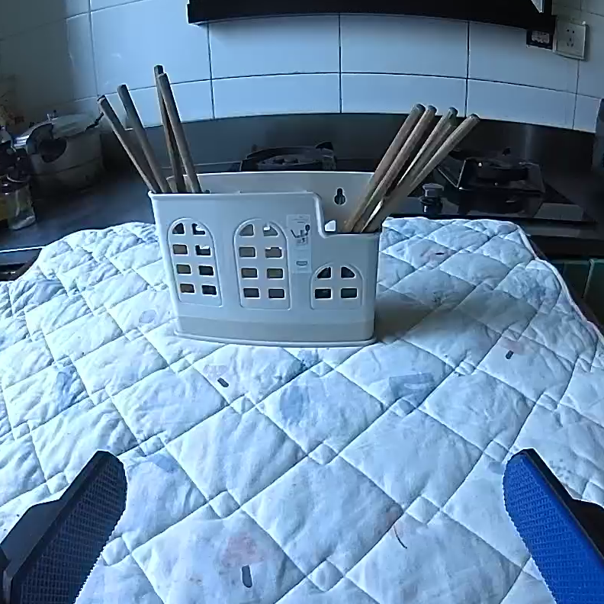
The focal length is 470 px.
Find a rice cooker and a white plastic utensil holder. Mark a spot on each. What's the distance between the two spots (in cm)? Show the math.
Rice cooker: pixel (60, 147), depth: about 92.3 cm
White plastic utensil holder: pixel (259, 268), depth: about 38.7 cm
Gap across the image: about 64.6 cm
Depth gap = 92.3 - 38.7 = 53.6 cm
Distance = sqrt(gap across the image^2 + depth gap^2) = sqrt(64.6^2 + 53.6^2) = 83.9 cm
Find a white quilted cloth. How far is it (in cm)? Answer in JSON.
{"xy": [314, 570], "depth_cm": 23.8}
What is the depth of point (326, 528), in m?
0.262
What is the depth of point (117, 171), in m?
1.152
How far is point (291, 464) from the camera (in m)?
0.308
